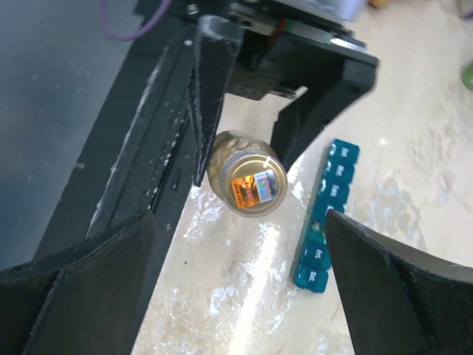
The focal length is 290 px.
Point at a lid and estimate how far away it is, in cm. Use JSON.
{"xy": [253, 177], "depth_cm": 16.7}
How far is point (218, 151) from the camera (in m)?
0.20
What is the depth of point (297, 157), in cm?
21.0
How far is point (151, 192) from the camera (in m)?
0.38
